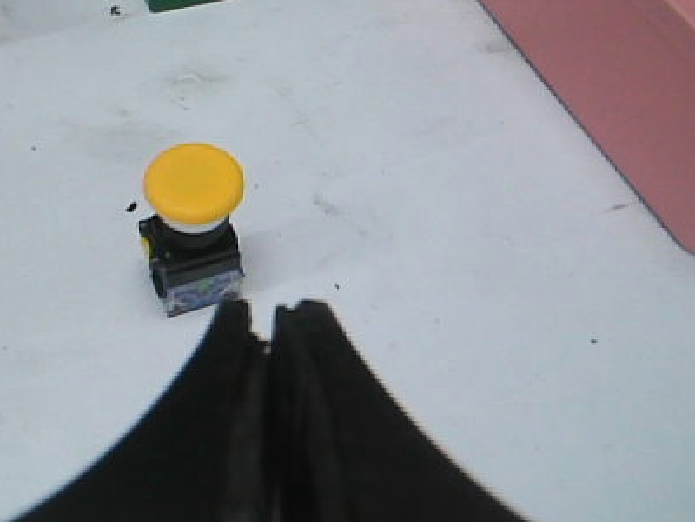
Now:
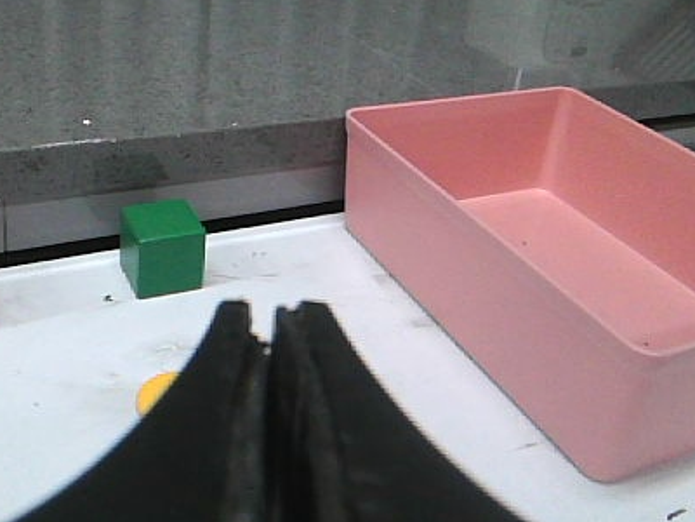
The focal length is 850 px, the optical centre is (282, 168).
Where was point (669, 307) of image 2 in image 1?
out of view
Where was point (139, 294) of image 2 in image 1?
[153, 6]
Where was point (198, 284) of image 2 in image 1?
out of view
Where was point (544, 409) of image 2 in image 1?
[643, 169]
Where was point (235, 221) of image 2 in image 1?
out of view
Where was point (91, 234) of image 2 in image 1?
out of view
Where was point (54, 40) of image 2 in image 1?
out of view
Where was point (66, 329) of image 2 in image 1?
[66, 51]
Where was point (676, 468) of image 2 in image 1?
out of view
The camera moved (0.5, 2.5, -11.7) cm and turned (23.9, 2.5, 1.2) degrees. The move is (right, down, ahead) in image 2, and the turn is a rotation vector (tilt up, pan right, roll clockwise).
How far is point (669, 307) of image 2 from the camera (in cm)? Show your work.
In image 1: out of view, so can't triangulate
Depth by eye ≈ 64.4 cm
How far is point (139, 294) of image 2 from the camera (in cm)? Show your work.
In image 1: (153, 6)
Lens distortion: small
Without the rotation = (153, 6) rotated by (-23.9, -2.5, -1.2) degrees = (113, 369)
Disparity in y = 369 - 294 = 75 px
Pixels from centre = 369 - 168 = 201 px
Depth = (focal length × move down - pixels from centre × move ahead) / disparity = (850 × 2.5 - 201 × (-11.7)) / 75 = (2125 - (-2351.7)) / 75 = 4476.7 / 75 = 59.7 cm
